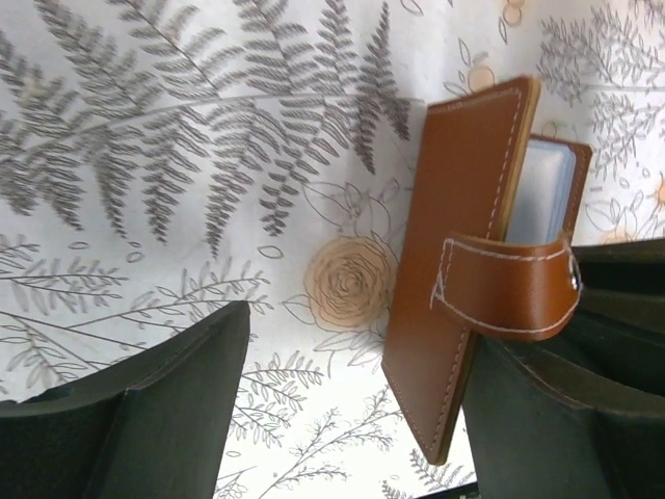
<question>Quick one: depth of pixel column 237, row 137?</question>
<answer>0.156 m.</answer>
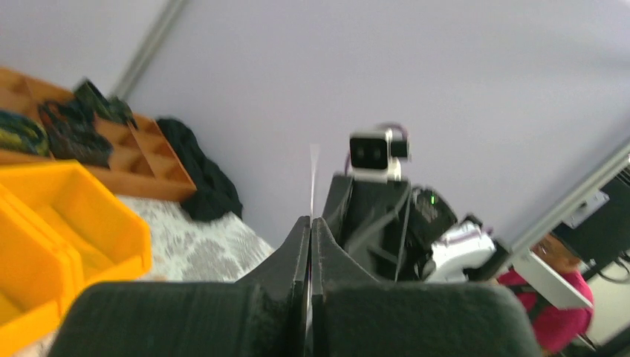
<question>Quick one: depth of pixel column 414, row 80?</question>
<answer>0.762 m.</answer>
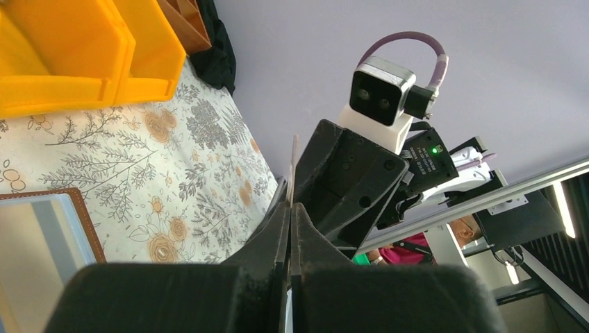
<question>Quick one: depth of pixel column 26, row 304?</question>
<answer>0.176 m.</answer>
